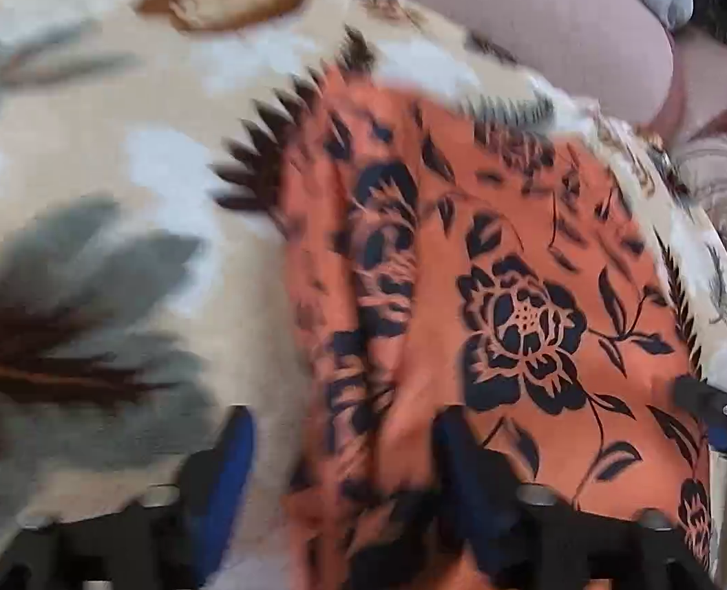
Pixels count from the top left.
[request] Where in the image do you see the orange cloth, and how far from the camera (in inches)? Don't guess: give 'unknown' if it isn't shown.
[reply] (498, 261), 6.5 inches
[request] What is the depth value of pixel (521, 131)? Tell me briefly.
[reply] The camera is 13.4 inches from pixel (521, 131).
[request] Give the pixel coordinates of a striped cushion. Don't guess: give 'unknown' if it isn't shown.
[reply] unknown
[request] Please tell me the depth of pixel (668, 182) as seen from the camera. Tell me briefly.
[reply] The depth is 19.9 inches.
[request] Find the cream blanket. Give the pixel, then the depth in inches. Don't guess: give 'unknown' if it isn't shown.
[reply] (69, 164), 6.1 inches
